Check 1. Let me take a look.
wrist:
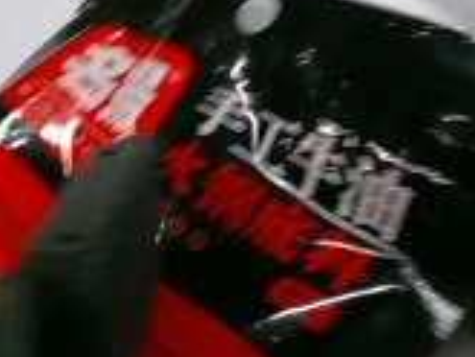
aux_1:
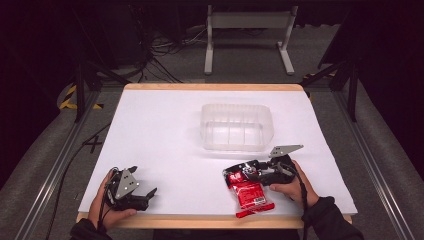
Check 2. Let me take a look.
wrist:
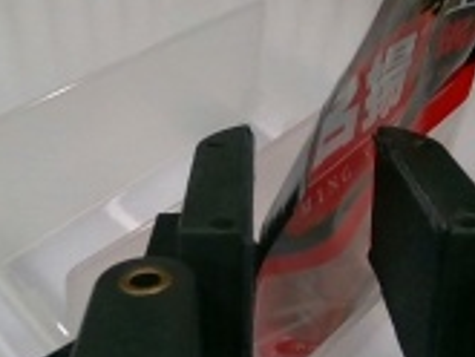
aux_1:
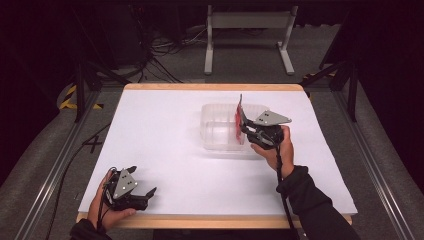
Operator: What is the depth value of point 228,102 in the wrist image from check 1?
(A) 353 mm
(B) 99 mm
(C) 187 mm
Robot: B
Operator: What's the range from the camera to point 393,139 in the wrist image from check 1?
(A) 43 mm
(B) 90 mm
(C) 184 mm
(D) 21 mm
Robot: B
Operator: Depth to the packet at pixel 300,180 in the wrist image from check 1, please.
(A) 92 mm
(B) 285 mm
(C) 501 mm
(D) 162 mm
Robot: A
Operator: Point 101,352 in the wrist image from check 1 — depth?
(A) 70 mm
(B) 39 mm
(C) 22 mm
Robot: A
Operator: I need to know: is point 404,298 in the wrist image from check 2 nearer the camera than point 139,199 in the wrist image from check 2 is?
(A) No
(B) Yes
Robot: B
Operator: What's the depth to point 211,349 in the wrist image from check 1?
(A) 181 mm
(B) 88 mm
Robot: B
